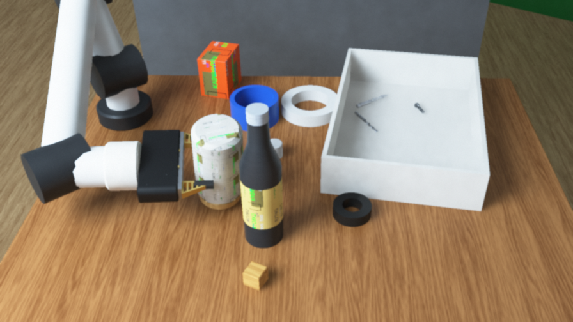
estimated depth of the point at (85, 320) (inches) = 32.2
depth of the bottle at (261, 182) (inches) = 33.0
how much farther the point at (243, 13) is than the block at (255, 275) (inches) = 28.5
the jar at (218, 159) observed depth (inches) = 34.8
distance camera to the point at (151, 168) (inches) = 35.8
range the block at (255, 275) to the jar at (218, 159) (inches) = 6.9
